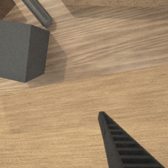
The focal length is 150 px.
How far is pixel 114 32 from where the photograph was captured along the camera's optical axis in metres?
0.21

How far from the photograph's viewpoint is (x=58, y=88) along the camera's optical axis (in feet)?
3.32

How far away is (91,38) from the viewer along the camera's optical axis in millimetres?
216

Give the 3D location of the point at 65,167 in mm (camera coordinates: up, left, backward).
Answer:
(-651, 148, -1158)

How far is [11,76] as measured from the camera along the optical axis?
0.554 feet

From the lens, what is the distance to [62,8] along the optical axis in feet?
0.69

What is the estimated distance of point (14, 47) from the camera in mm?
160

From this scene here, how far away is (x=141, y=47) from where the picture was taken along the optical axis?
214 mm

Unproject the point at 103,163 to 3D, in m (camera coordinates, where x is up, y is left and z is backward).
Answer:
(-0.581, -0.138, -1.117)

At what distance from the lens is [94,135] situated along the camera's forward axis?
3.511 ft

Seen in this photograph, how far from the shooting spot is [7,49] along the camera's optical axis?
162mm

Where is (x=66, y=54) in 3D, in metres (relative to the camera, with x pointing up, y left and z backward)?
(0.046, 0.028, -0.224)
